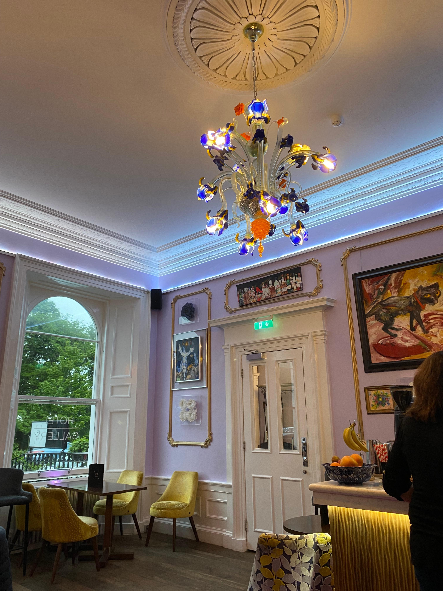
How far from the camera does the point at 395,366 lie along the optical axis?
422 cm

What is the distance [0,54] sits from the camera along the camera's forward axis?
10.1 ft

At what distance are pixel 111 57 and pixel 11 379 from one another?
3575 millimetres

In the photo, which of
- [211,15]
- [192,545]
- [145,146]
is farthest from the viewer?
[192,545]

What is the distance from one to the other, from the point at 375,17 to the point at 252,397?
157 inches

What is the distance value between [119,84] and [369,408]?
3.65m

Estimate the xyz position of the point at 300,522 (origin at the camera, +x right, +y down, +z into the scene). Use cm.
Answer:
(57, 163, 317)

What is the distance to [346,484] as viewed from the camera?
6.76ft

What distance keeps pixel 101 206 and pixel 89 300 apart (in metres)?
1.89

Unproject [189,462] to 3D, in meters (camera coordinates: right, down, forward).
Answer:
(-0.44, 2.24, 5.91)

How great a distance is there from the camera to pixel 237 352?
5.64 m

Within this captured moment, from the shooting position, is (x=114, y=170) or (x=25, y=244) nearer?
(x=114, y=170)

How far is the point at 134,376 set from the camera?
6.39 meters

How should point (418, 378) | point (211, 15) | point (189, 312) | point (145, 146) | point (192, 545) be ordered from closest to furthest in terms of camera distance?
1. point (418, 378)
2. point (211, 15)
3. point (145, 146)
4. point (192, 545)
5. point (189, 312)

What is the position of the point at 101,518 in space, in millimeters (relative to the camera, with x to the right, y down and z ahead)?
(-1559, 2908, 5734)

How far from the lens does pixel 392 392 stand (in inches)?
85.7

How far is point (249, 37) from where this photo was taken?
2.90 meters

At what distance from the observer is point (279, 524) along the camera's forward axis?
4797 mm

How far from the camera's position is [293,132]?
13.1 feet

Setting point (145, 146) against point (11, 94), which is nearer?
point (11, 94)

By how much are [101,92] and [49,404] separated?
4.15 m

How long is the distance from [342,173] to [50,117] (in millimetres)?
2927

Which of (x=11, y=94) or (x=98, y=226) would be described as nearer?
(x=11, y=94)
